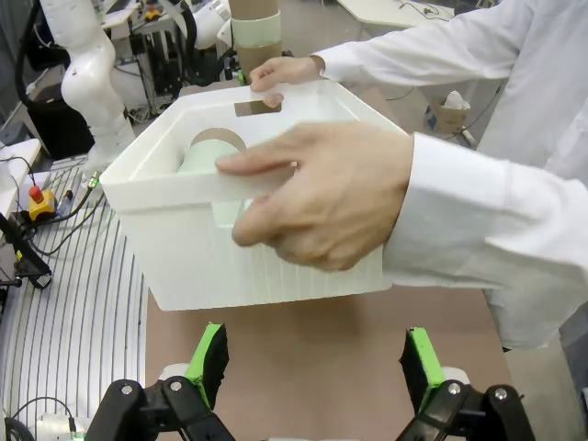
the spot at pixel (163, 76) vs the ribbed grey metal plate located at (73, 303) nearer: the ribbed grey metal plate located at (73, 303)
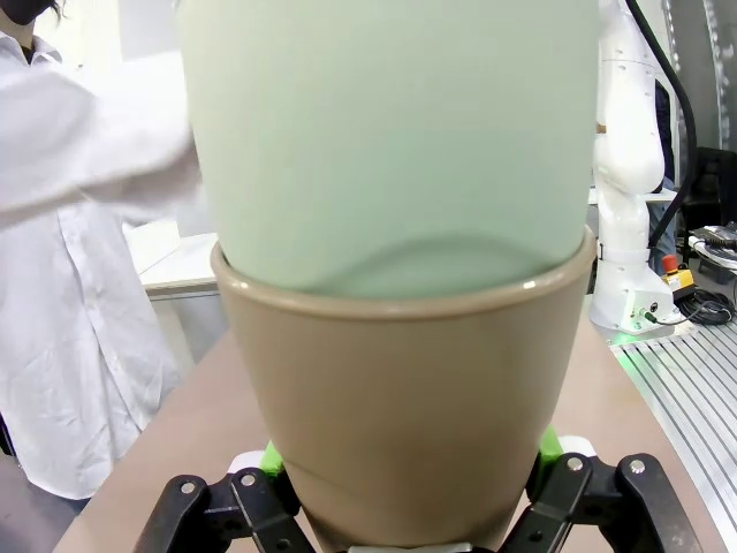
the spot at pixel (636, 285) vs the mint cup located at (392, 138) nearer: the mint cup located at (392, 138)
